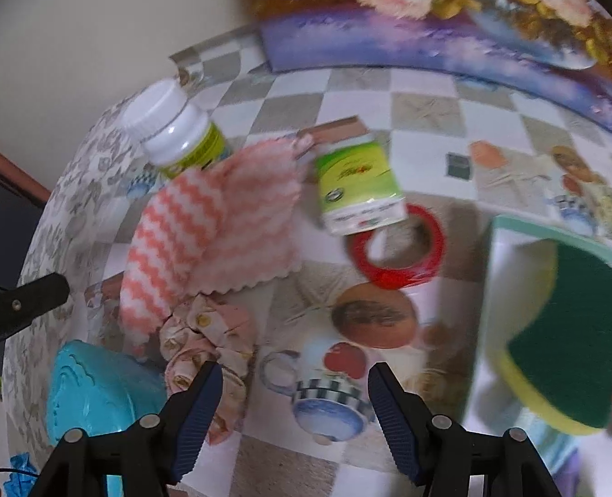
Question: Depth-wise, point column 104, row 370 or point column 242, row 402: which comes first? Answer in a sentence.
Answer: Point column 104, row 370 is closer.

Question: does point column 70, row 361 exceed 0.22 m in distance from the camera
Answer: No.

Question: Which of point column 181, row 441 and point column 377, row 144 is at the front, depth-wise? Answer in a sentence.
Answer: Point column 181, row 441 sits closer.

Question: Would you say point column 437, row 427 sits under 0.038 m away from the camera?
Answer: No.

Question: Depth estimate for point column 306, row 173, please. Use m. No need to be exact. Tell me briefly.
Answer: Roughly 0.22 m from the viewpoint.

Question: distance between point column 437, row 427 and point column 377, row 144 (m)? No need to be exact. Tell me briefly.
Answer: Looks like 0.17 m.

